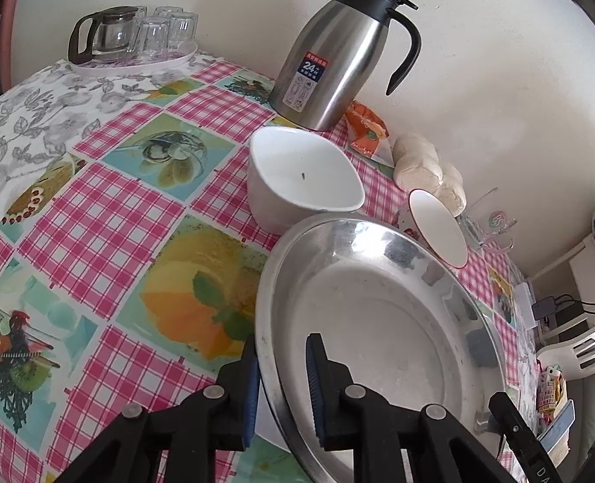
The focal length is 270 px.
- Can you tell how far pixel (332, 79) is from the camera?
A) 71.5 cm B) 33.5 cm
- B
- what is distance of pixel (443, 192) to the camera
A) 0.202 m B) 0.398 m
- B
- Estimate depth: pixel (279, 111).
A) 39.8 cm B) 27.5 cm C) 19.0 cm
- A
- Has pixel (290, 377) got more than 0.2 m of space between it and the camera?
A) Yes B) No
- B
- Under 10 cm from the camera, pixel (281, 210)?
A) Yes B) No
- B
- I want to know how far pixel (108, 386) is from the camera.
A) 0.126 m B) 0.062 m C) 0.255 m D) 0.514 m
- A
